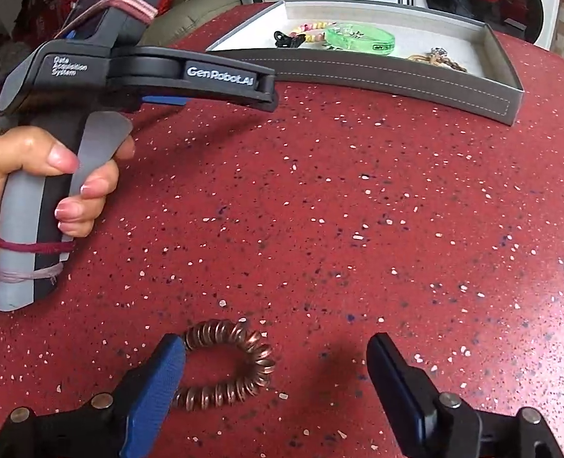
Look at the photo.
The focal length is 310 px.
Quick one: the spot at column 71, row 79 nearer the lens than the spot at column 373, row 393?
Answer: yes
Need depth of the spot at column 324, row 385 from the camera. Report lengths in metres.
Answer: 0.121 metres
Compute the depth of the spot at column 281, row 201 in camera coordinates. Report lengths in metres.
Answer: 0.184 metres
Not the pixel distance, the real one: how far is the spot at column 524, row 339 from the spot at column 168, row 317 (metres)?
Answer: 0.188 metres
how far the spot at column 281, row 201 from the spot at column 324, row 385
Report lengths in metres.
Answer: 0.107 metres
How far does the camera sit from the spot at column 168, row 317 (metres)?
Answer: 0.152 metres
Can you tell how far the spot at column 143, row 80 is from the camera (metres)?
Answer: 0.113 metres
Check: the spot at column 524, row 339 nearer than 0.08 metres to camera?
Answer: no
